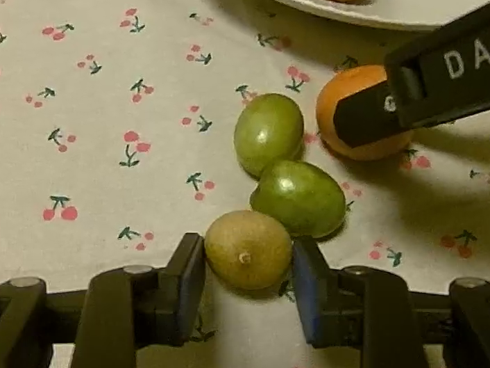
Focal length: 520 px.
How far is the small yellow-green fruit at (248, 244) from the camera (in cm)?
15.4
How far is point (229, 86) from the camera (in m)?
0.237
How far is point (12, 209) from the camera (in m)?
0.182
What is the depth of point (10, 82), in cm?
22.7
